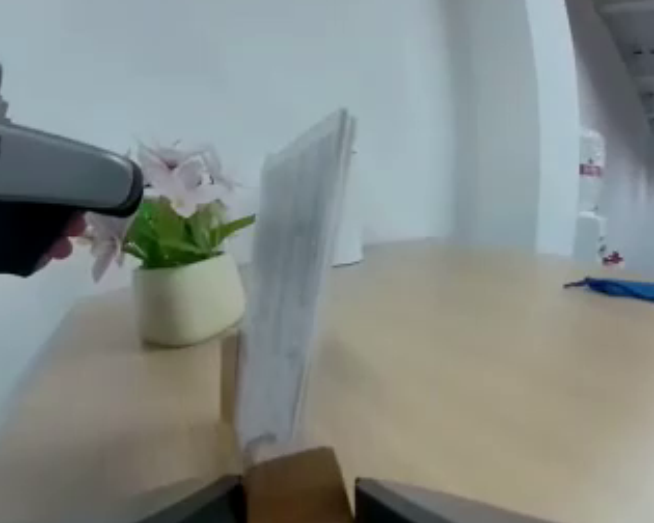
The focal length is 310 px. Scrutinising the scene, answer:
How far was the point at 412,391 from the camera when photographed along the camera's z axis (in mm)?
200

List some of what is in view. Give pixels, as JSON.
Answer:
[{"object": "card", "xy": [297, 272]}]

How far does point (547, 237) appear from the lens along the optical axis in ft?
3.550

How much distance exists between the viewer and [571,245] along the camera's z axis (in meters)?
1.292

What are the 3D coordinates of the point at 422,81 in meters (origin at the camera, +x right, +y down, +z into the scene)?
(0.311, -0.589, 0.976)

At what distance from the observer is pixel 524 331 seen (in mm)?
280

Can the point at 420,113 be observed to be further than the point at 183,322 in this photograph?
Yes

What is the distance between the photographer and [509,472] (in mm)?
121

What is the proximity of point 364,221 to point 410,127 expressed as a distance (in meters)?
0.346

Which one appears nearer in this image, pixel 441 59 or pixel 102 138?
pixel 102 138

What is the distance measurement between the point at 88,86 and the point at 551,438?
2.613ft

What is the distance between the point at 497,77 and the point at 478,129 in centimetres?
20.3

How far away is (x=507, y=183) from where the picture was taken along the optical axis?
1083mm

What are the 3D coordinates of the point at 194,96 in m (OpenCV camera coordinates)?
(-0.265, -0.352, 0.601)

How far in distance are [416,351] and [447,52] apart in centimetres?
119.1

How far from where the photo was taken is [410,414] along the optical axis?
6.93 inches

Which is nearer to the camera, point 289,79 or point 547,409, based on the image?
point 547,409

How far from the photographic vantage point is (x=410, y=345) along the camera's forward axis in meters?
0.269
